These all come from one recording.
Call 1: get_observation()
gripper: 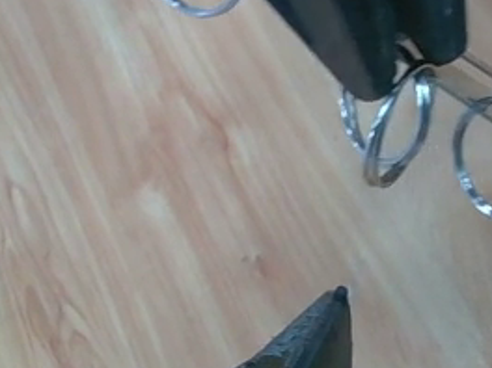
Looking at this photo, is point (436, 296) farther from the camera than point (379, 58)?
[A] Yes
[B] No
[A] Yes
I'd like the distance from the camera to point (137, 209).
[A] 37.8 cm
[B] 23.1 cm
[A] 37.8 cm
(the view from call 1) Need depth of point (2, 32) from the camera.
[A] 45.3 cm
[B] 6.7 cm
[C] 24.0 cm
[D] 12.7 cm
[A] 45.3 cm
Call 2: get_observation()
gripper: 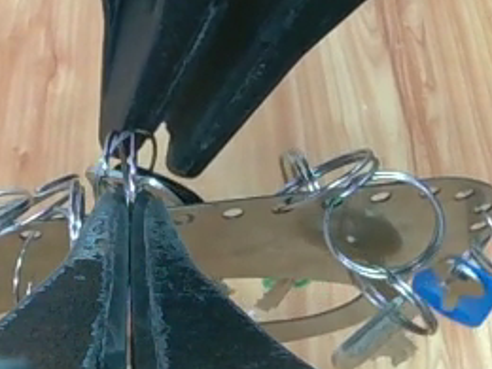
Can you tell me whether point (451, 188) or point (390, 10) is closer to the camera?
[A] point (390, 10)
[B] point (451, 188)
[B] point (451, 188)
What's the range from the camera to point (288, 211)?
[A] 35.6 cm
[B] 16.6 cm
[B] 16.6 cm
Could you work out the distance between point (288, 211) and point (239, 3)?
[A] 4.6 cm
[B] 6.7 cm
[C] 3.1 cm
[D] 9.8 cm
[A] 4.6 cm
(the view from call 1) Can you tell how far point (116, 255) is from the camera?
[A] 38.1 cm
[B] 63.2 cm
[A] 38.1 cm
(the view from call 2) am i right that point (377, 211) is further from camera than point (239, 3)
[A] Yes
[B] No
[A] Yes
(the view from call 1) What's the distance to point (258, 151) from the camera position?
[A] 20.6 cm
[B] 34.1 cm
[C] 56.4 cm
[B] 34.1 cm
